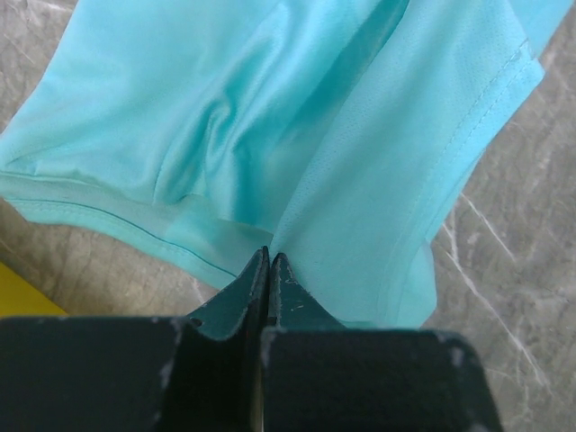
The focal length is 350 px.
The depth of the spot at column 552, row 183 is 209 mm.
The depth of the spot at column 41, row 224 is 207 mm.
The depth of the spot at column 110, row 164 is 182 mm.
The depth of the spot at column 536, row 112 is 203 mm.
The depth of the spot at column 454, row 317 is 219 mm.
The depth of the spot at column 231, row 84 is 178 mm.
